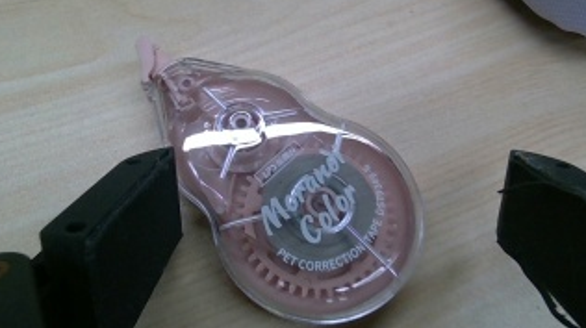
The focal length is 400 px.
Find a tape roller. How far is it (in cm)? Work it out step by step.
Location: (297, 221)
Opposite edges: (160, 129), (411, 273)
Size in pixels = √((411 - 160)² + (273 - 129)²) = 289 px
Real size ≈ 7.6 cm
Depth = focal length · real size / size in pixels = 400 · 7.6 / 289 = 10.5 cm
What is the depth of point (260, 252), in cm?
9.7
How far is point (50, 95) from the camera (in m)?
0.118
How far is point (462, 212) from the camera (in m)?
0.114
